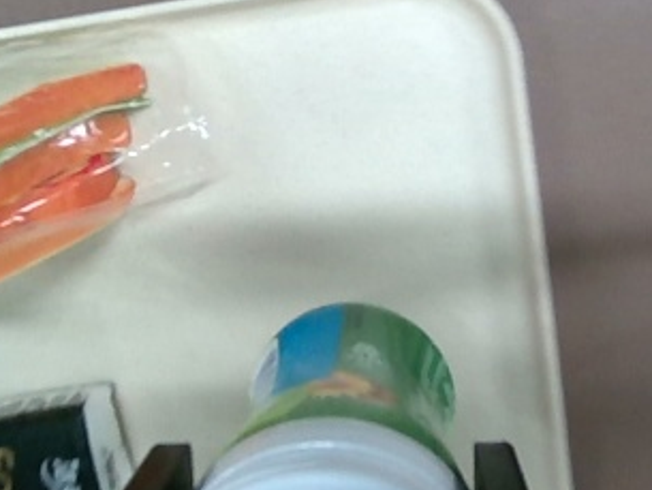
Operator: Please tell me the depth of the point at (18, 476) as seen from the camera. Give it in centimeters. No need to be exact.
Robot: around 28 cm
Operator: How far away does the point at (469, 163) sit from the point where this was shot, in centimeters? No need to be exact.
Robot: around 27 cm
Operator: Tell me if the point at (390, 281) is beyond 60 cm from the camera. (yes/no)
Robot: no
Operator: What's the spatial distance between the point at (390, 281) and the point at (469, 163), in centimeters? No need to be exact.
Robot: around 5 cm
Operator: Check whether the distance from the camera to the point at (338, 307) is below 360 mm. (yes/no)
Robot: yes
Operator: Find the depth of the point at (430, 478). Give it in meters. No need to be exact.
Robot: around 0.14 m
